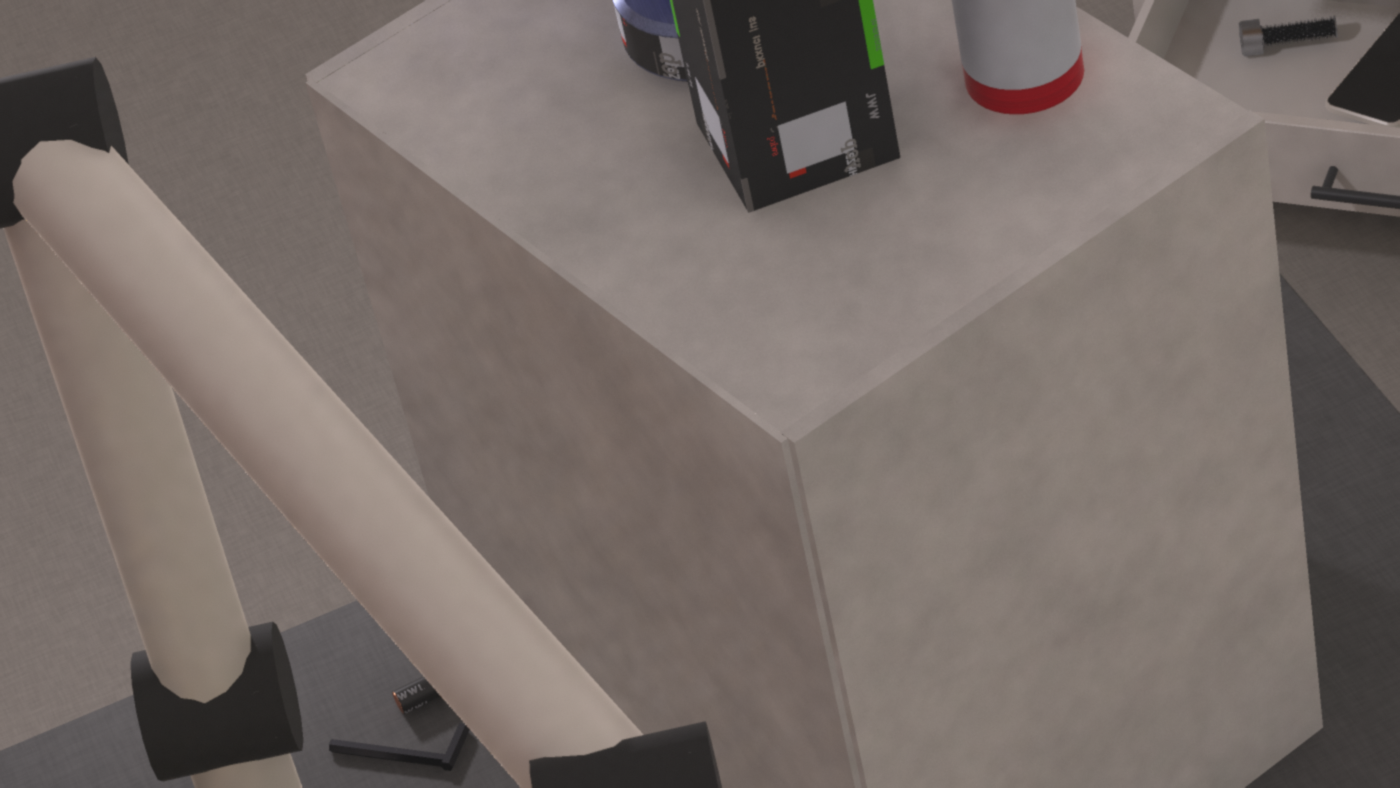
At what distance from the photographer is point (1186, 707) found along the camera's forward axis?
2076mm

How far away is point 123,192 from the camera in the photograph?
1815 mm

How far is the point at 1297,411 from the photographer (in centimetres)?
233.4

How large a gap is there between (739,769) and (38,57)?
2230 mm

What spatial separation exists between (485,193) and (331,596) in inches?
63.39

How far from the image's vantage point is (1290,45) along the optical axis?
3617mm

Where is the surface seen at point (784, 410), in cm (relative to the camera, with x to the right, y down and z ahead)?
(3.6, 0.7, 180.0)

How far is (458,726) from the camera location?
2258 mm

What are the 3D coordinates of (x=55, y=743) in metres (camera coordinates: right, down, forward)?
(-0.355, 0.192, 2.308)

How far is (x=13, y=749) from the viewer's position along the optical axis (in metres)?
2.310

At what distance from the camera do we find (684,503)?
191.8 centimetres

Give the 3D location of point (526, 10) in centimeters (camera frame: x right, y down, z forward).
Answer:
(-8.4, -18.6, 203.2)

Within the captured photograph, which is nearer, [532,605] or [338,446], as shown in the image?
[338,446]

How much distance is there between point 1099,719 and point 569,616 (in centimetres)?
28.3

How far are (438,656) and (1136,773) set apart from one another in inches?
20.68

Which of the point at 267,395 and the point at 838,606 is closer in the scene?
the point at 267,395

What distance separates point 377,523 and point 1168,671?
511 mm

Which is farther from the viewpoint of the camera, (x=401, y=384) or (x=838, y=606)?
(x=401, y=384)

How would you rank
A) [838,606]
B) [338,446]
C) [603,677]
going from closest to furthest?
1. [338,446]
2. [838,606]
3. [603,677]

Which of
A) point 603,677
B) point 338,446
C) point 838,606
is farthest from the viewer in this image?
point 603,677

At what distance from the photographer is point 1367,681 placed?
2183mm

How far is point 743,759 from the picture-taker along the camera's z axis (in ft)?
6.700

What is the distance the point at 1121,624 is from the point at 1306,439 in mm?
350
